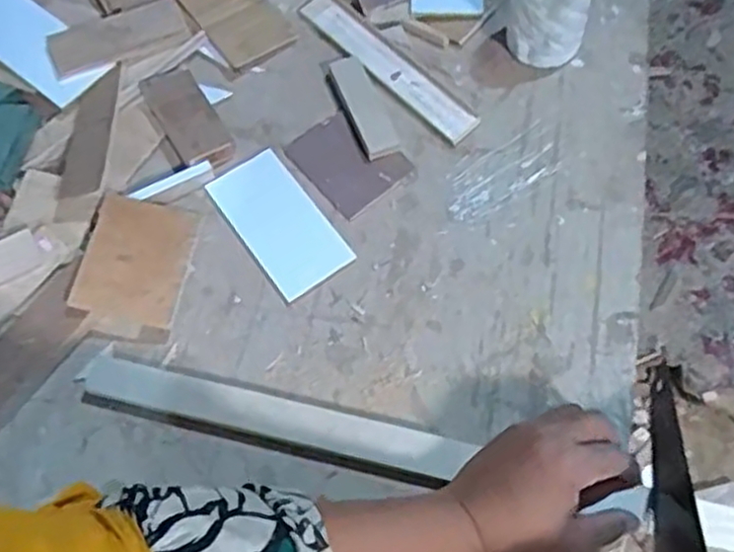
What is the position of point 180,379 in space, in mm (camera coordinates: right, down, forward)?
(-138, 76, 559)

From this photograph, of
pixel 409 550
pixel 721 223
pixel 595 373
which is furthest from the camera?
pixel 721 223

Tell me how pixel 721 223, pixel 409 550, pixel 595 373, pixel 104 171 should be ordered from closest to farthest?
pixel 409 550 < pixel 595 373 < pixel 104 171 < pixel 721 223

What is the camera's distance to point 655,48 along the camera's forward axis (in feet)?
4.477

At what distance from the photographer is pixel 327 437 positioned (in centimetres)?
52.8

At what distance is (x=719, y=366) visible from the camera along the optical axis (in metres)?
1.117

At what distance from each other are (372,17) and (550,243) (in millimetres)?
264

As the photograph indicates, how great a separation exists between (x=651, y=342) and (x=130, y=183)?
2.721 feet

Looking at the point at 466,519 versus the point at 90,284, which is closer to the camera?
the point at 466,519

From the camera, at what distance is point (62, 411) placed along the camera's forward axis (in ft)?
1.835

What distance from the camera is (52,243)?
0.597m

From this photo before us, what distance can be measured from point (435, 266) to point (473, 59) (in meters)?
0.204

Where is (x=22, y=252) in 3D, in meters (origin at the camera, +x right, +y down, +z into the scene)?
(-0.268, -0.018, 0.591)

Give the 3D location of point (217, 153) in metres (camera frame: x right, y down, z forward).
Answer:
(-0.123, -0.101, 0.630)

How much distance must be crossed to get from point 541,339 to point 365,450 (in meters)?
0.153

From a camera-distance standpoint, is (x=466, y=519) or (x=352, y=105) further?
(x=352, y=105)

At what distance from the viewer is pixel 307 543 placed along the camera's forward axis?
0.365m

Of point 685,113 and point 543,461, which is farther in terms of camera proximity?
point 685,113

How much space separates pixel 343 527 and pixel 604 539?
169 mm

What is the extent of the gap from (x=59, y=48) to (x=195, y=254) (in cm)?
23.1

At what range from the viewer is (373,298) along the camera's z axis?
58.1cm

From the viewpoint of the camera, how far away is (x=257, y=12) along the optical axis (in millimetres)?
694

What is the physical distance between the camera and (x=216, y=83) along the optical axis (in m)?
0.678
